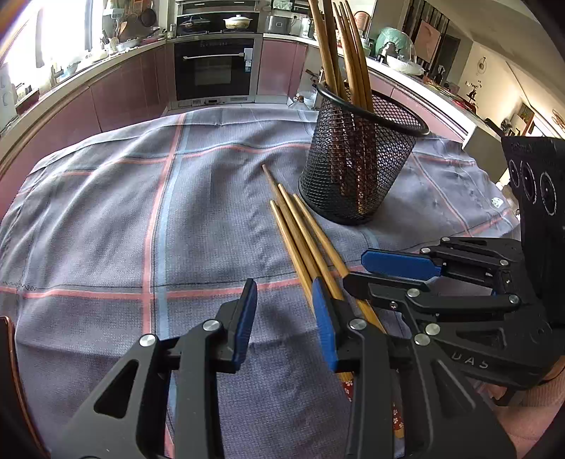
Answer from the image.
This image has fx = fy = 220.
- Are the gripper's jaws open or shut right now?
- The gripper is open.
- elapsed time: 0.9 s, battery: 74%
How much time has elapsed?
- 0.9 s
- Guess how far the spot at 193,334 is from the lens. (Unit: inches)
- about 2.7 inches
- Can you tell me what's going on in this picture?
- A black gripper with blue-marked fingers is reaching over a table with a checked cloth, where wooden sticks lie beside a black mesh cup holding more sticks, with a kitchen behind.
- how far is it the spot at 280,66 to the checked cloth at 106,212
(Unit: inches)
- about 88.0 inches
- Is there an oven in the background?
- Yes, there is.
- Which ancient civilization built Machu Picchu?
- Machu Picchu was built by the Inca.
